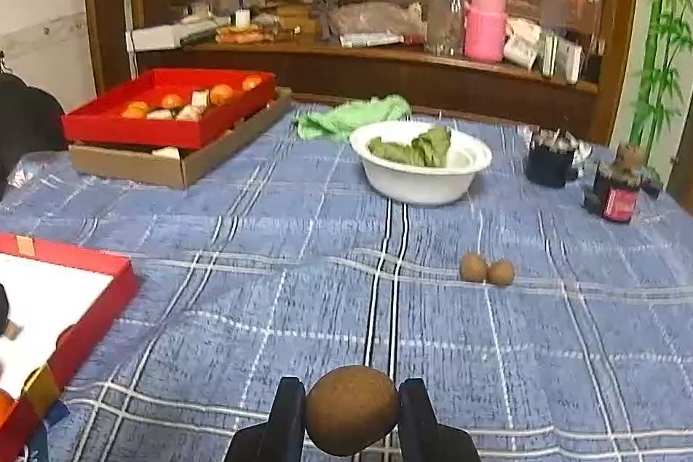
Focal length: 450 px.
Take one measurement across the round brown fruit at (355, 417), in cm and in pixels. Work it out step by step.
Actual size ≈ 2.2 cm
Endpoints: (329, 372), (370, 443)
Apparent size = sqrt((370 - 329)^2 + (443 - 372)^2) = 82 px
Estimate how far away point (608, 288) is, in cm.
34.8
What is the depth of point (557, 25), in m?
0.788
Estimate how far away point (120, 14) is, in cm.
116.9
